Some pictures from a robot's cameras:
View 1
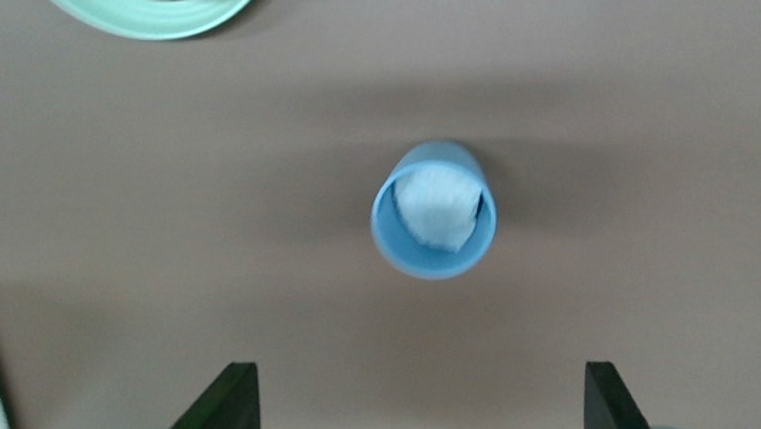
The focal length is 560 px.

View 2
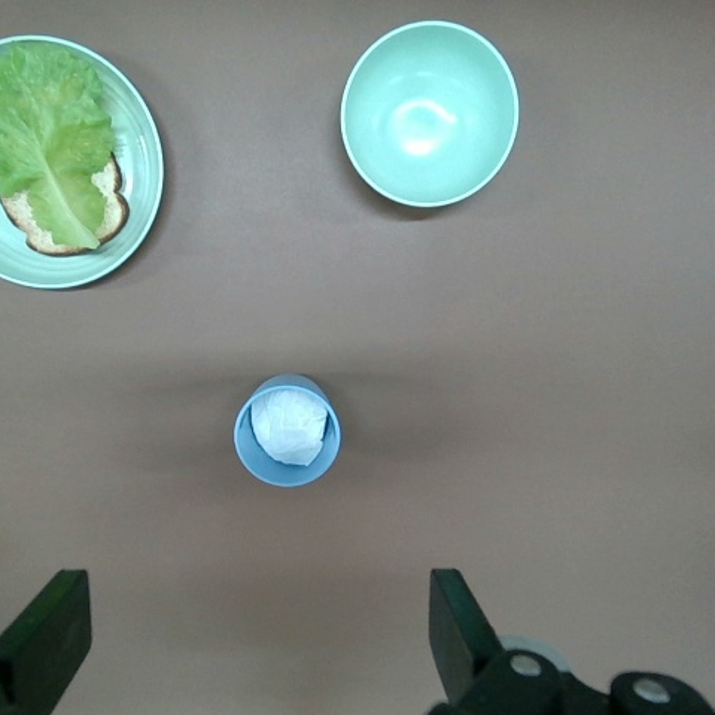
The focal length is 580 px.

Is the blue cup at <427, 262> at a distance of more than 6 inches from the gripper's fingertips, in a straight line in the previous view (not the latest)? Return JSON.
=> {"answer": true}
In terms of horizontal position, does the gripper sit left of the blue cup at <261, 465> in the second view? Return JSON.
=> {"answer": false}
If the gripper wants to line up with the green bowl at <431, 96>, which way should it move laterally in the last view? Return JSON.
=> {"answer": "right"}
